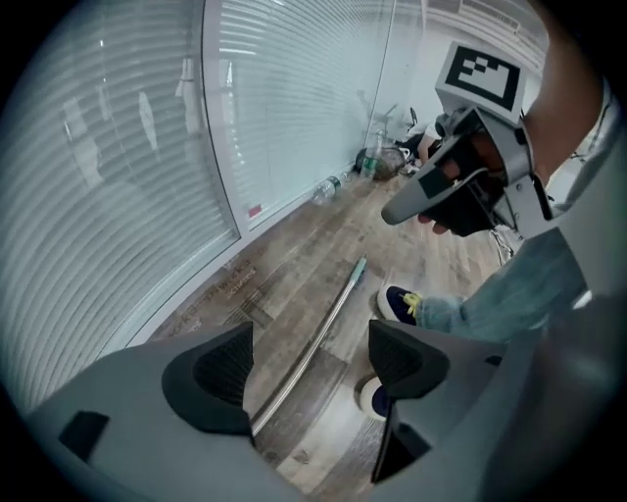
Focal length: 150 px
Q1. How far into the scene is the metal handle at <312, 348>, counting from the camera?
A1. 286 mm

Q2. is the spot at <360, 360> more distant from the lens than the spot at <382, 199>
(yes/no)
A2. no

Q3. Has the spot at <340, 191> got more than 600 mm of space between it and the camera? (yes/no)
A3. yes

